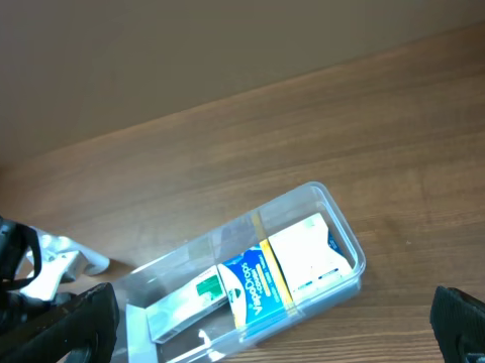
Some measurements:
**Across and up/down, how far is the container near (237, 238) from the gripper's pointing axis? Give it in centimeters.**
6.5 cm left, 19.1 cm down

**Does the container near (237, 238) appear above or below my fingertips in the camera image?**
Above

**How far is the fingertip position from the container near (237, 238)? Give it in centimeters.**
About 36.8 cm

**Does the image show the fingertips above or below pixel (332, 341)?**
Above

